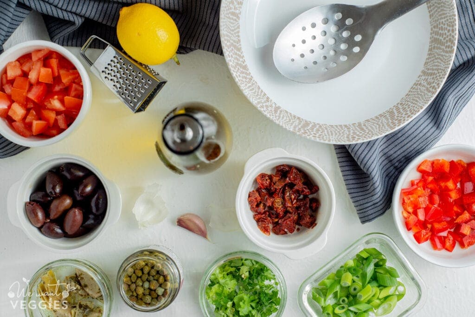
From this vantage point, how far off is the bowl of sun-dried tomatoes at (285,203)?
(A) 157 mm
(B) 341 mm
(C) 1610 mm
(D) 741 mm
(D) 741 mm
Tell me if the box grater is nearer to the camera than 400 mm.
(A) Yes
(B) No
(B) No
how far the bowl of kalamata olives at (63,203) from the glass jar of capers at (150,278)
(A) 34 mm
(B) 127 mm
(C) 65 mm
(B) 127 mm
